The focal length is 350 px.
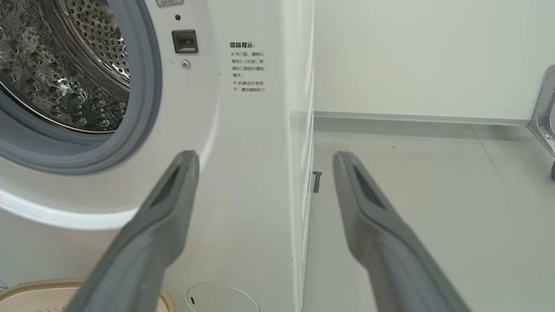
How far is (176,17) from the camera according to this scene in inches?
11.55

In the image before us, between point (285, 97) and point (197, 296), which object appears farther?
point (197, 296)

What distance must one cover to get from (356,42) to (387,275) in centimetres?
86.9

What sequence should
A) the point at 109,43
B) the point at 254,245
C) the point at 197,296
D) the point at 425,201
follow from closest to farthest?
the point at 254,245
the point at 197,296
the point at 109,43
the point at 425,201

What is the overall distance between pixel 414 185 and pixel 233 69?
0.689 metres

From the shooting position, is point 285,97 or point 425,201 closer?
point 285,97

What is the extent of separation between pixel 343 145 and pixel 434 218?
1.089ft

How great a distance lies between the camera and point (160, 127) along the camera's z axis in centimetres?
36.0

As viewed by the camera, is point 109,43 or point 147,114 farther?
point 109,43

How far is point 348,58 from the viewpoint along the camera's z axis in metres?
0.900

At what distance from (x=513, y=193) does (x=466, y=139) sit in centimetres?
24.0

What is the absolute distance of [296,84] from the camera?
33.2 centimetres

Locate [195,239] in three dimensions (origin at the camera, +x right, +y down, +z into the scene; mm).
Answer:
(-103, 102, 424)

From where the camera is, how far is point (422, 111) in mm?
957

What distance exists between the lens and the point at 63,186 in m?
0.428

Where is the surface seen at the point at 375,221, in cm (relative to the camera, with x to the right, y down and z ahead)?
(2.5, 1.6, 9.0)

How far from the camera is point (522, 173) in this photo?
88.0cm

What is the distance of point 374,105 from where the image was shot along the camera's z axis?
0.966m

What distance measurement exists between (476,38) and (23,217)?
96.1 cm

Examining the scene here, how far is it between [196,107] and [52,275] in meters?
0.408

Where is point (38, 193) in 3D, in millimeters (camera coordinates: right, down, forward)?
(-323, 49, 441)

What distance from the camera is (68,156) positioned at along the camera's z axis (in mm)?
400

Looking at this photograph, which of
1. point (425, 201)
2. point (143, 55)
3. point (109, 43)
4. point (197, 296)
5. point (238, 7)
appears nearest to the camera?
point (238, 7)
